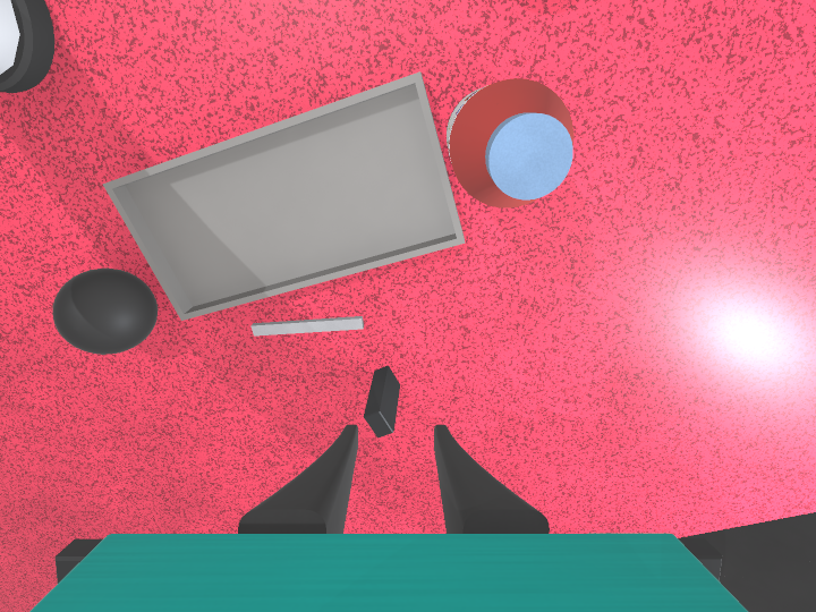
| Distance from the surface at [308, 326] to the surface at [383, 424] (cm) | 10.3 |
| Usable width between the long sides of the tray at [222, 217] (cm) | 10.3 |
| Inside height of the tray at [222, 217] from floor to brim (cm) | 1.4 |
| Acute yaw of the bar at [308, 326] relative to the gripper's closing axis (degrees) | 7 |
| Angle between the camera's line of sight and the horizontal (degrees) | 65 |
